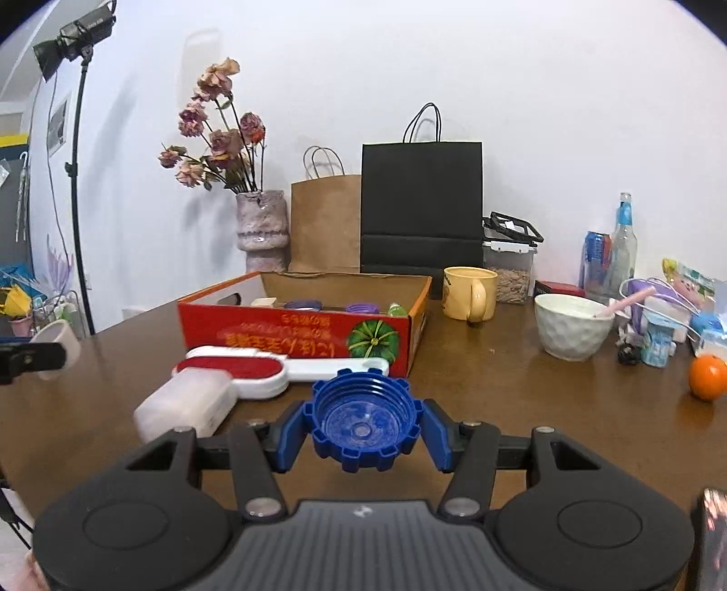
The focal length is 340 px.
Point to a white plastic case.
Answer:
(186, 409)

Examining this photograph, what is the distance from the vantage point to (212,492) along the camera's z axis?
200mm

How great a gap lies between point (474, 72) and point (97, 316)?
1.900 meters

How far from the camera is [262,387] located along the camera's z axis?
0.312m

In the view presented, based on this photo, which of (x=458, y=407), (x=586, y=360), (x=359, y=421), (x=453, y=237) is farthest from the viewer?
(x=453, y=237)

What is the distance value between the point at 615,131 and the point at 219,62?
1.131 meters

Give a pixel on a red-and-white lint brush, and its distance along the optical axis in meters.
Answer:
(255, 368), 0.329 meters

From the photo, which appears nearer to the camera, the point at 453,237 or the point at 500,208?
the point at 453,237

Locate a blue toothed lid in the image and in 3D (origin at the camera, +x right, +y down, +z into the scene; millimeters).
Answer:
[364, 423], at (-1, 40, 136)

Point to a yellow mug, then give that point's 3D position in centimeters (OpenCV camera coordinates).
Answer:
[470, 293], at (16.9, -5.4, 52.2)

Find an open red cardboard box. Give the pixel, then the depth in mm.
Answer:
[273, 337], 391 mm

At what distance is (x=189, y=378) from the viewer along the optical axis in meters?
0.278

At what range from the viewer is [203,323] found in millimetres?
417

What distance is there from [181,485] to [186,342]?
0.443 meters

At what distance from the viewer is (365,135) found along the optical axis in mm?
716

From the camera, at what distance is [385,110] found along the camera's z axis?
67.9cm

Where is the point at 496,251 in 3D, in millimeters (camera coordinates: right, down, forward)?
(254, -148, 610)

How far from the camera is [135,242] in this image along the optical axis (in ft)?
3.586

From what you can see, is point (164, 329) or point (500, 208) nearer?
point (164, 329)

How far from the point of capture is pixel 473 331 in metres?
0.498

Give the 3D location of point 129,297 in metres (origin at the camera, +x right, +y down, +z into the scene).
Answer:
(-1.024, -0.131, 1.207)

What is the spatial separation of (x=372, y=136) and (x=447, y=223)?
11.88 inches
